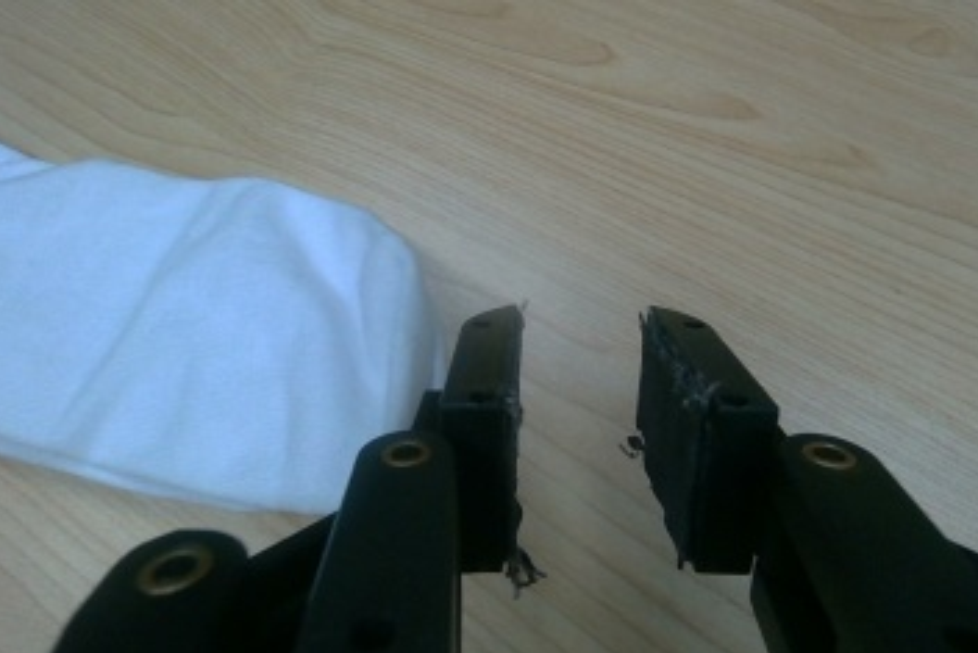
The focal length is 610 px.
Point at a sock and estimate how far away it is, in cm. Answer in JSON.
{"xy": [170, 334], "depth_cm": 15.9}
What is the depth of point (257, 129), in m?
0.19
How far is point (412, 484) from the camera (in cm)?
6.7
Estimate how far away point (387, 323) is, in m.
0.15
